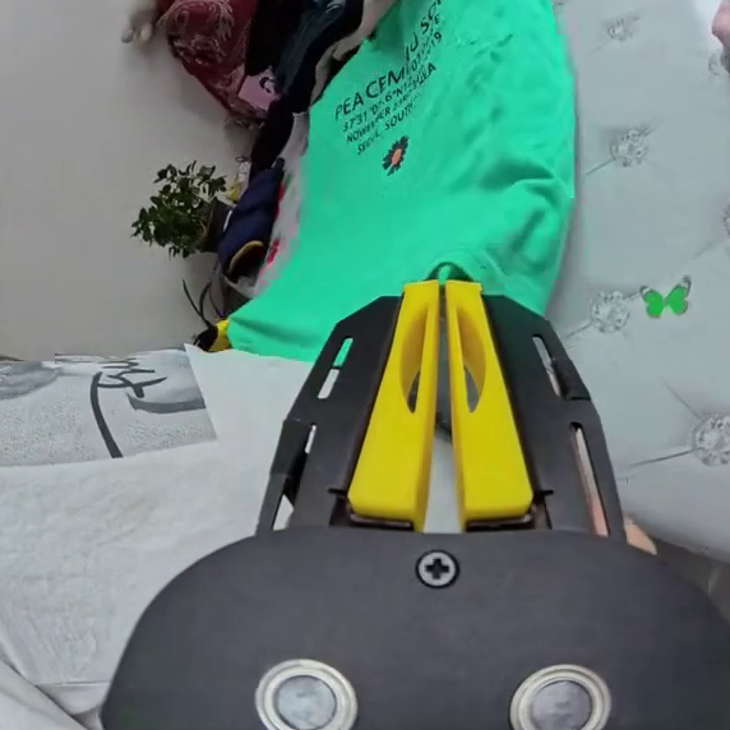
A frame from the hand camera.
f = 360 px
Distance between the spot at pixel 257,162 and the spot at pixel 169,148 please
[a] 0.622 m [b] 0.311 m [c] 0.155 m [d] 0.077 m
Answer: a
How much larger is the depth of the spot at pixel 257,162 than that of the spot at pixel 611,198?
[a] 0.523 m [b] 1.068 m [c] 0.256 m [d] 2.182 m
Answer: b
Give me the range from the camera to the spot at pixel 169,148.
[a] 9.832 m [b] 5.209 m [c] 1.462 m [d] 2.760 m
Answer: c
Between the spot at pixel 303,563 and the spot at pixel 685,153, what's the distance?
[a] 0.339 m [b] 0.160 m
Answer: a
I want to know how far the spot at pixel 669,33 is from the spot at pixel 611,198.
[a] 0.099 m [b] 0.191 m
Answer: b
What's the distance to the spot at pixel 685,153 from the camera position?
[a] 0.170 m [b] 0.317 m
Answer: a
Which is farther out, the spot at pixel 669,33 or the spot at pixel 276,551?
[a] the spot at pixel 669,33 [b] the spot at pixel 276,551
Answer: a
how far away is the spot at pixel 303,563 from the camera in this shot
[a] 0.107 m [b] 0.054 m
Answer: b
